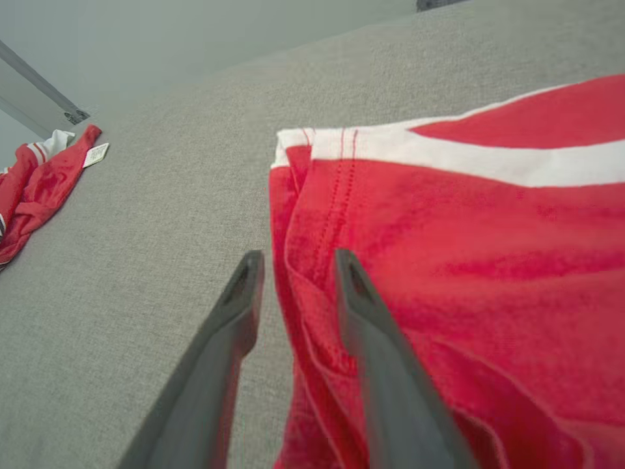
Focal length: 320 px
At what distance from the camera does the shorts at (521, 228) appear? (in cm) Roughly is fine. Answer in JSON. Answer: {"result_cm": 15}
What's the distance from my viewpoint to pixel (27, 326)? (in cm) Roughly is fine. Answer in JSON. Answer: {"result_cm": 24}
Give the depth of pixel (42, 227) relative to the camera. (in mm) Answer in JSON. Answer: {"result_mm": 310}
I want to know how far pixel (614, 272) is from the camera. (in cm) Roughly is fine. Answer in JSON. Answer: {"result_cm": 13}
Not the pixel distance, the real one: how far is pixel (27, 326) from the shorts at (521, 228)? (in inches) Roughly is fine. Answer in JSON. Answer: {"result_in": 14}
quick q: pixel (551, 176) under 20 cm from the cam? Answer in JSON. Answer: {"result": true}
